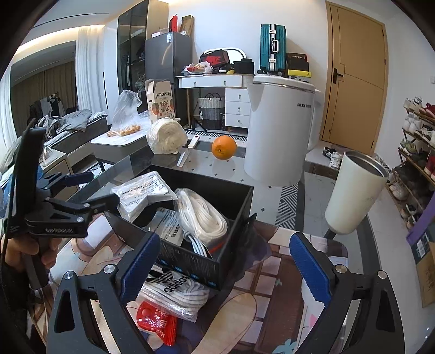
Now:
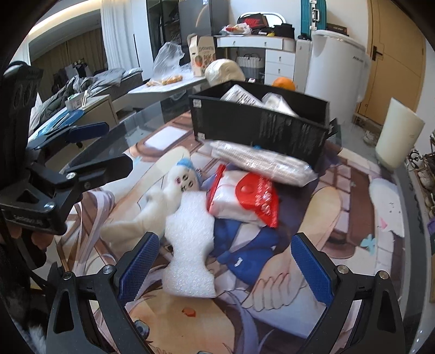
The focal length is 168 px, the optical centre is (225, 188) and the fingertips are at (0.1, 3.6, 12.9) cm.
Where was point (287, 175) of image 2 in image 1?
[176, 312]
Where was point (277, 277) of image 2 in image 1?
out of view
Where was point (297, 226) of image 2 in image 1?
[197, 341]
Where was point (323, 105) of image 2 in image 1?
[245, 192]
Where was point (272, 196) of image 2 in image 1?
[167, 321]
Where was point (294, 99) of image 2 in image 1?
[214, 187]
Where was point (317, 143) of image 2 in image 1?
[212, 271]
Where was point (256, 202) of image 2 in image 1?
[151, 327]
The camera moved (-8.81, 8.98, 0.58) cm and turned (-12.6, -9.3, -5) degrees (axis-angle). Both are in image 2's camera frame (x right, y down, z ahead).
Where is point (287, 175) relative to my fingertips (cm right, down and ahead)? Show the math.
Match in image 1: (176, 312)
Lens distortion: too large to triangulate
Depth by eye ≈ 13.8 cm
Right of the camera ≈ 5.3 cm
Down from the camera ≈ -1.2 cm
Offset = (right, down, depth) - fingertips = (5.3, -1.2, 13.8) - (0.1, 3.6, 12.9) = (5.2, -4.8, 0.9) cm
Between the fingers? no
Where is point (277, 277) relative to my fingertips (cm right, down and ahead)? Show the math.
Match in image 1: out of view, so can't triangulate
Depth by eye ≈ 11.9 cm
Right of the camera ≈ 4.2 cm
Down from the camera ≈ 7.2 cm
Offset = (right, down, depth) - fingertips = (4.2, 7.2, 11.9) - (0.1, 3.6, 12.9) = (4.1, 3.6, -1.0) cm
Between the fingers? no
